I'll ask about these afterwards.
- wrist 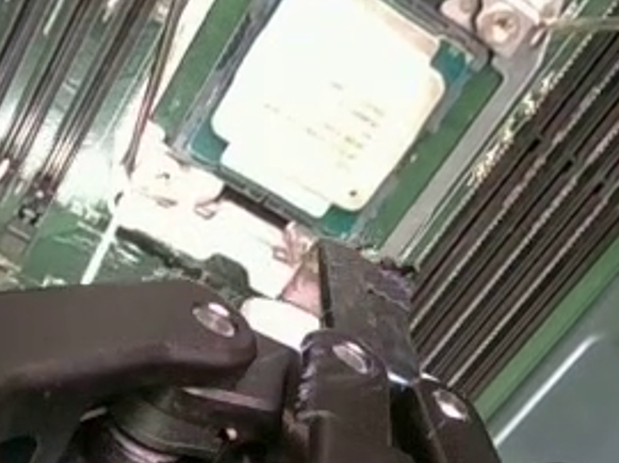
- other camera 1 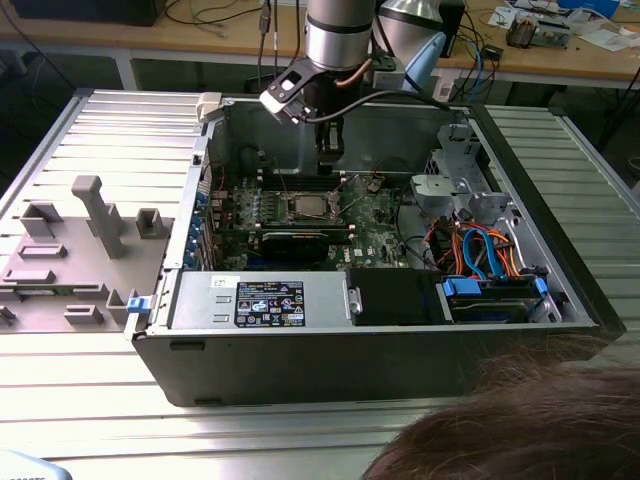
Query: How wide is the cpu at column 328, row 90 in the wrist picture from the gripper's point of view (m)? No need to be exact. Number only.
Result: 0.04
